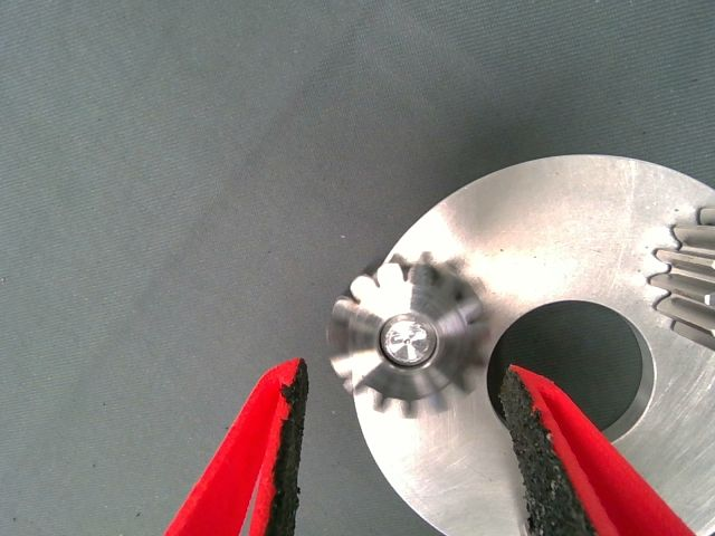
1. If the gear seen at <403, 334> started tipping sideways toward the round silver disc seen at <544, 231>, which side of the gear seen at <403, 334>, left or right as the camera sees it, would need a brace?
right
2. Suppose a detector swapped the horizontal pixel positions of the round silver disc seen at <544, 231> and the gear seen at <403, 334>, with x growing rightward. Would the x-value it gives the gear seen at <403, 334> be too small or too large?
too large
